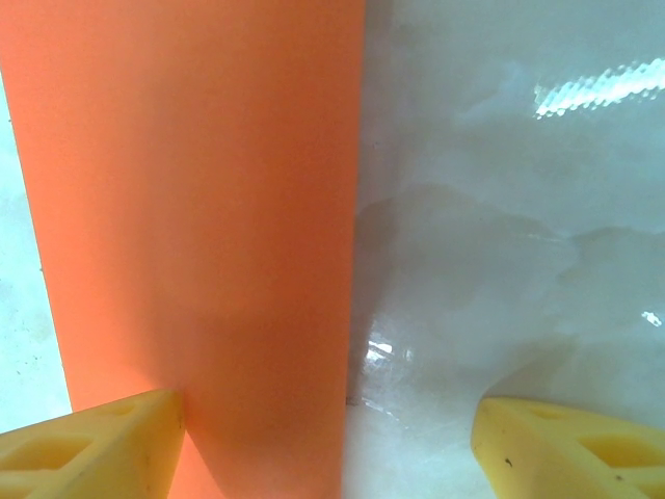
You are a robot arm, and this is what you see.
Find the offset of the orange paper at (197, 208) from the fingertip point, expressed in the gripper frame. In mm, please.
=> 26 millimeters to the left, 47 millimeters up and 5 millimeters forward to get there.
